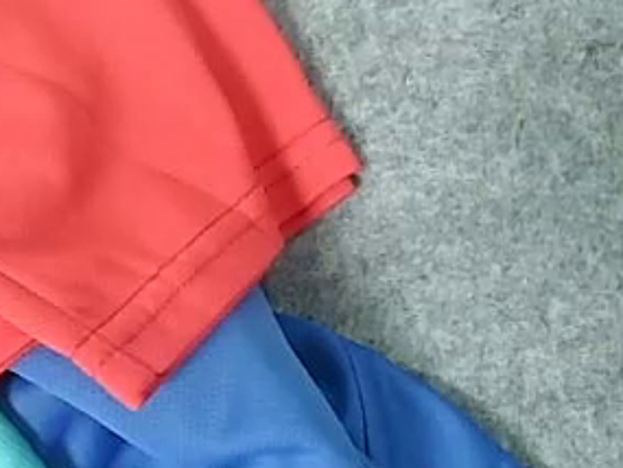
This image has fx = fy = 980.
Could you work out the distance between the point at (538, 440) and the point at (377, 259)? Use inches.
approximately 2.8 inches

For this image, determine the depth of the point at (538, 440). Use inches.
approximately 10.6 inches

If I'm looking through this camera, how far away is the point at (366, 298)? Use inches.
approximately 11.3 inches

